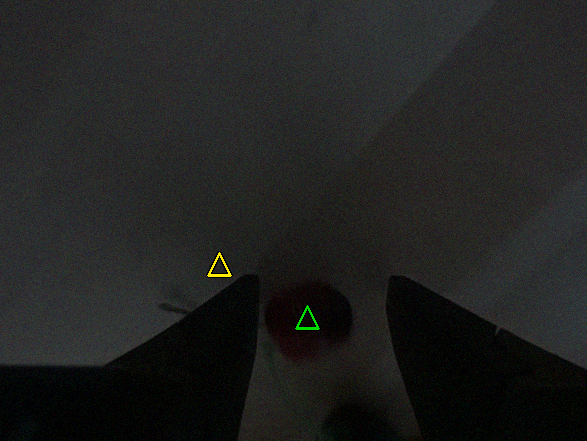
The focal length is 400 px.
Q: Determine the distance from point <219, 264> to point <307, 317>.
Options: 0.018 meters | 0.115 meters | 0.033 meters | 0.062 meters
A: 0.033 meters
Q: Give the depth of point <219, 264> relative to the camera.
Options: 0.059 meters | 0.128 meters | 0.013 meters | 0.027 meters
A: 0.128 meters
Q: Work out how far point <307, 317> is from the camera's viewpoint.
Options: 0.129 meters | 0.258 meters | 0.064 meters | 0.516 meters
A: 0.129 meters
